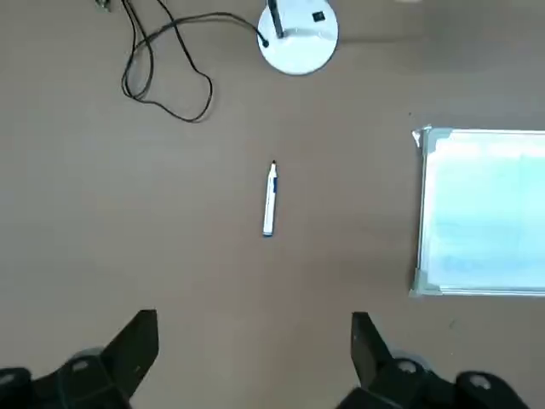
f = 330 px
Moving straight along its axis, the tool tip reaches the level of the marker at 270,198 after 443 millimeters.
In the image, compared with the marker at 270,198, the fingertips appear lower.
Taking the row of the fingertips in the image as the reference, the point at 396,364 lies below it.
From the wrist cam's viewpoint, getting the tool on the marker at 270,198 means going up.
